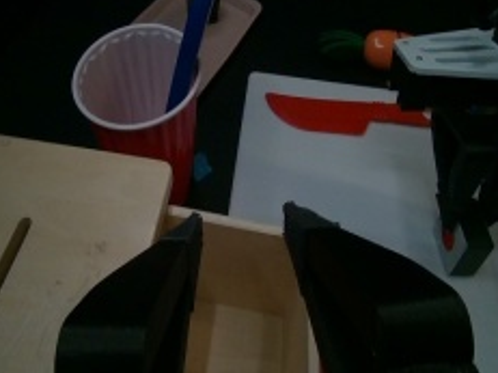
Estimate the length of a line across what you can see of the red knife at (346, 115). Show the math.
Physical size ≈ 3.5 cm
Endpoints: (345, 135), (347, 103)
Apparent size = √((347 − 345)² + (135 − 103)²) = 32 px
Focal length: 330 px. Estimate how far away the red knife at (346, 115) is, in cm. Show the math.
Distance = focal length × physical size / apparent size = 330 × 3.5 / 32 = 36.1 cm
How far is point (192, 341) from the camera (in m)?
0.24
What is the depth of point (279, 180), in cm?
31.8
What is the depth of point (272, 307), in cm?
23.9
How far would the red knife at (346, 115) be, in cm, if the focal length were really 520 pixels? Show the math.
Distance = focal length × physical size / apparent size = 520 × 3.5 / 32 = 56.9 cm
